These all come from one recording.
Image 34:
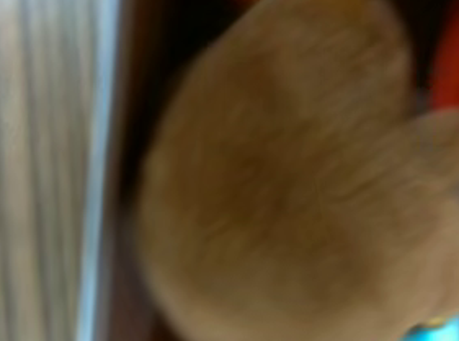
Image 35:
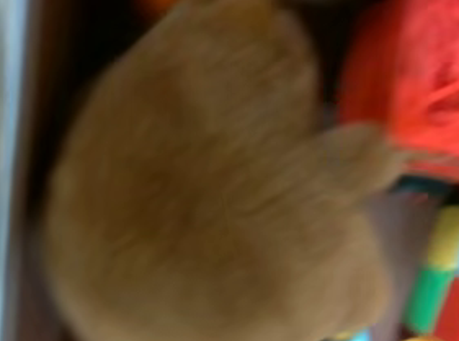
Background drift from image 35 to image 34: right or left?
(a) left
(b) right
b
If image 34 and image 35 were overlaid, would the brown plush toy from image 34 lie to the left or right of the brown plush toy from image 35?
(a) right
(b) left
a
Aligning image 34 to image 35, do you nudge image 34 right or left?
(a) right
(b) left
b
